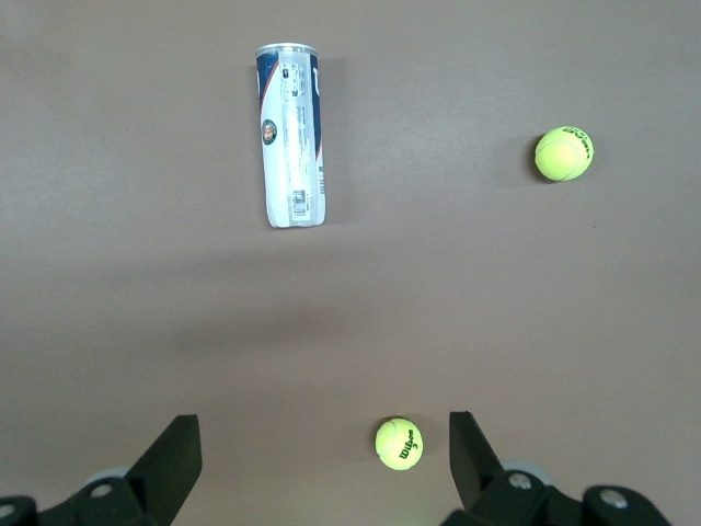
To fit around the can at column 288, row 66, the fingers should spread 0.07 metres.
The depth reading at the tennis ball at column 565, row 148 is 0.51 metres.
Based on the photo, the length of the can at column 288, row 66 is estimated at 0.21 metres.
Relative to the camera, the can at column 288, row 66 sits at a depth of 0.48 metres.
